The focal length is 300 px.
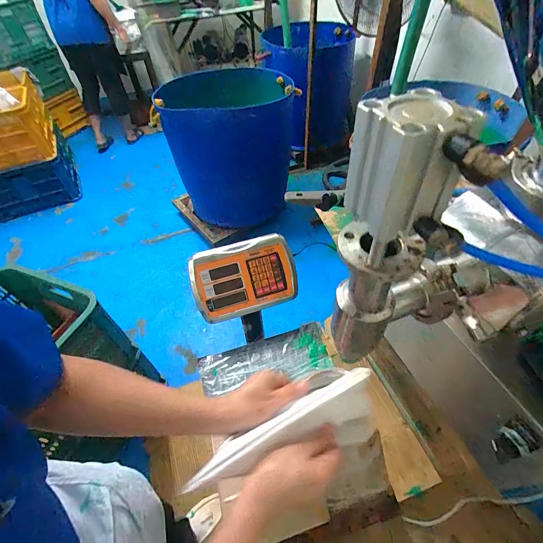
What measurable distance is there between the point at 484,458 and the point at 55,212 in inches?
91.31

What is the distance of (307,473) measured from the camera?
1.068 ft

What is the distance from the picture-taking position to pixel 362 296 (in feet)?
0.68

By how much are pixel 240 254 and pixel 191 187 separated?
1030 mm

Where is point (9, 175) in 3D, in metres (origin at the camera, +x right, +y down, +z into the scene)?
(-1.485, -0.546, 1.709)

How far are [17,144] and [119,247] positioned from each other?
2.335 ft

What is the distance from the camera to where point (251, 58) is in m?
2.33

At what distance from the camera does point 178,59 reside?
224.1 centimetres

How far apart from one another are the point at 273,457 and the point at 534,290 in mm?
296

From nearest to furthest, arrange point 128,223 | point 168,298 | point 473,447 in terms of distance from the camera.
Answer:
point 473,447, point 168,298, point 128,223

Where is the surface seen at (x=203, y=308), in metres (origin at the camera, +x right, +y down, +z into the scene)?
(-0.157, 0.086, 0.698)

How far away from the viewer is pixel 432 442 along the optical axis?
793 mm

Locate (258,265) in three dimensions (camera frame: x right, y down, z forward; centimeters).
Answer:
(-3.2, -1.3, 71.6)

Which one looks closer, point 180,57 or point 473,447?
point 473,447

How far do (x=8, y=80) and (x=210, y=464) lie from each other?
8.226ft

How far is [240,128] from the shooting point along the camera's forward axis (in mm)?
1291

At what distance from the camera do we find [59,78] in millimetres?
2120

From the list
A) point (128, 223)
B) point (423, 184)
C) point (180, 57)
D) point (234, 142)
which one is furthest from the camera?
point (180, 57)

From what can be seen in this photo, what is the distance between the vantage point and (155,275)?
1.60 meters

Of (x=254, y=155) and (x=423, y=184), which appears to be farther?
(x=254, y=155)

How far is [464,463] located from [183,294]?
125.8 cm

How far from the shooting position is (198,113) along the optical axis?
119.3cm

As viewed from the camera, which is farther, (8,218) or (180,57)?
(180,57)
